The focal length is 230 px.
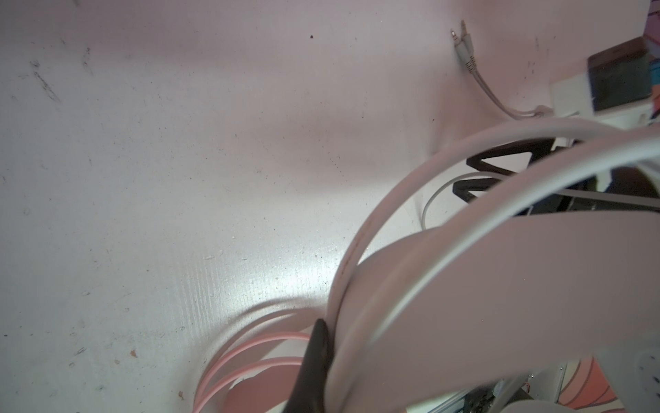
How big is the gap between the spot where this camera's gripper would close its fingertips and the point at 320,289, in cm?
17.1

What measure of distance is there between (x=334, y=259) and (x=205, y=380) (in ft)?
0.549

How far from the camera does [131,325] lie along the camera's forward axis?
0.194 m

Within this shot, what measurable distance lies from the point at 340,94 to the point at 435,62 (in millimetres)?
120

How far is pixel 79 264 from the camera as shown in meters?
0.171

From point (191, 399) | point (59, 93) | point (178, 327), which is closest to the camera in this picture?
point (59, 93)

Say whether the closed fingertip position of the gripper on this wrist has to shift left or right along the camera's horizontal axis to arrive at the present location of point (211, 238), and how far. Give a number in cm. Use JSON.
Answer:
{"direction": "left", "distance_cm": 10.5}

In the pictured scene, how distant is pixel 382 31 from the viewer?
0.221m

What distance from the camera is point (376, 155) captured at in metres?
0.249

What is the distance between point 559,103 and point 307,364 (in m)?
0.238

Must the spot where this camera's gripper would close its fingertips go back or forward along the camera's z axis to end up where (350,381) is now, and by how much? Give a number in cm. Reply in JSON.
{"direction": "back", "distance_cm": 3.2}

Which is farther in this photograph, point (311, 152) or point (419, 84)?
point (419, 84)

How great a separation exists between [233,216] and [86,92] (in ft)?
0.399

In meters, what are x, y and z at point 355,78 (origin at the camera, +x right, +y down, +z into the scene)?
(0.023, -0.111, 0.221)

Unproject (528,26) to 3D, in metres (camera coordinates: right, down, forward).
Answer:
(0.250, -0.210, 0.293)

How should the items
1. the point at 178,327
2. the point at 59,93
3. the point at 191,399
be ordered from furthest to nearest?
the point at 191,399 → the point at 178,327 → the point at 59,93

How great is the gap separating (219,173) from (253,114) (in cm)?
5.5

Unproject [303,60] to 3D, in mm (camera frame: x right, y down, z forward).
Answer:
(-25, -115, 199)

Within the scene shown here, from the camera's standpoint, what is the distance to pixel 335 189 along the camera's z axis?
239 millimetres

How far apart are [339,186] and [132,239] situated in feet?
0.588

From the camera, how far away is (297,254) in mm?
239

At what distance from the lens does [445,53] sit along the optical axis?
254mm

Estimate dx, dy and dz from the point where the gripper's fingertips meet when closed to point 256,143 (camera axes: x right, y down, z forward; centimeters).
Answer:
(-6.4, -9.9, 10.6)

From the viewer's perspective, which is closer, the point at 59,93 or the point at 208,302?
the point at 59,93

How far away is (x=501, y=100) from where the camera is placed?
0.305 meters

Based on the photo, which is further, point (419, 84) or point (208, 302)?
point (419, 84)

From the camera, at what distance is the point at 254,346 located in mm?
244
